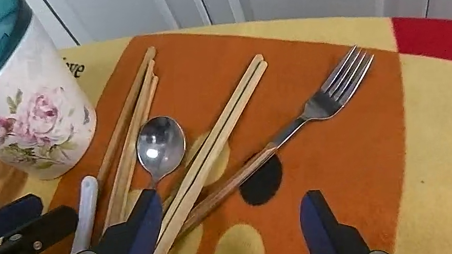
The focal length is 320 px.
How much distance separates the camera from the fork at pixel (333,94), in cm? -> 21.0 cm
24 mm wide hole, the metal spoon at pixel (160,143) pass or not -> No
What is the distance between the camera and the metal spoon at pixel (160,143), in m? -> 0.210 m
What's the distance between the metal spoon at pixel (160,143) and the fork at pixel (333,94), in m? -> 0.124 m
